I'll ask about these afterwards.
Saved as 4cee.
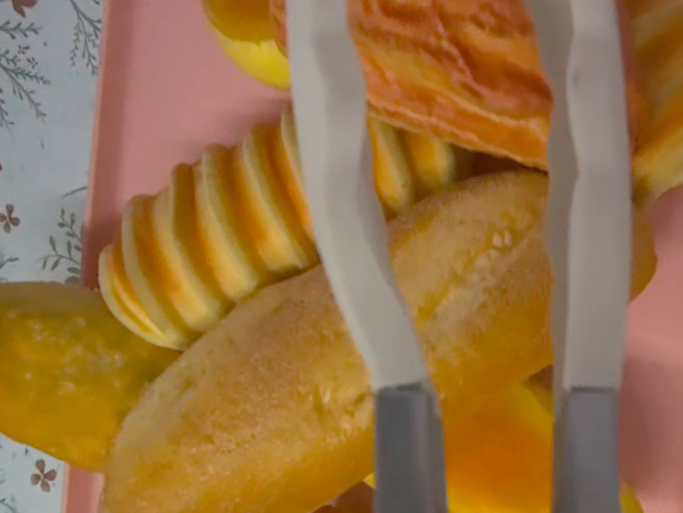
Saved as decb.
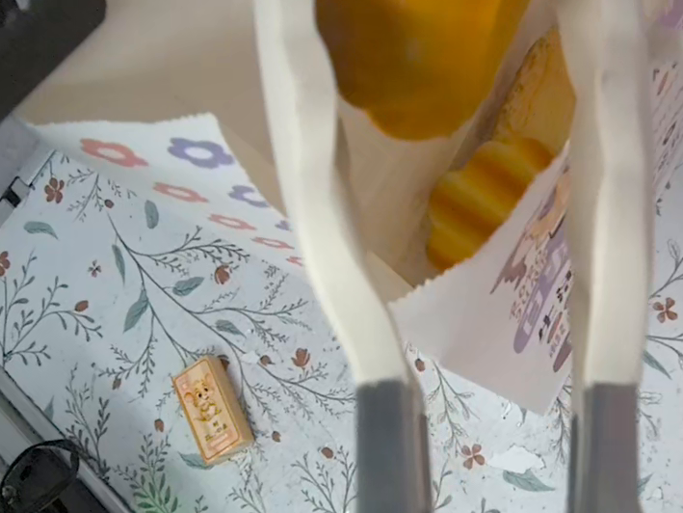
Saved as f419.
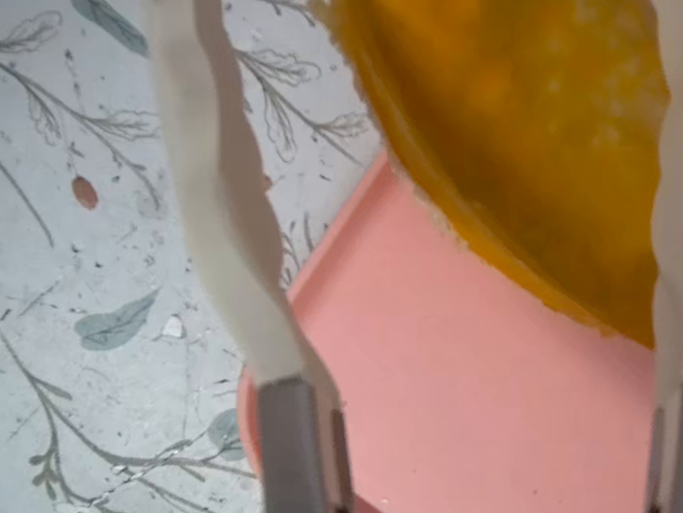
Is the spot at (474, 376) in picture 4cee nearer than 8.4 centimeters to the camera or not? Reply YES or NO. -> NO
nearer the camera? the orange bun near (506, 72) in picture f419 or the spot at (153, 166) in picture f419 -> The orange bun near (506, 72) in picture f419
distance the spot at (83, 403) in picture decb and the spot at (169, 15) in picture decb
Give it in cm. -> 36 centimeters
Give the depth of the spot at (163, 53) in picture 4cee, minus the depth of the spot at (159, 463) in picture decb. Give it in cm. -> -13 centimeters
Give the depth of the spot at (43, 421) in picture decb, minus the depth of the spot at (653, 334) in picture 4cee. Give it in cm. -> 29 centimeters
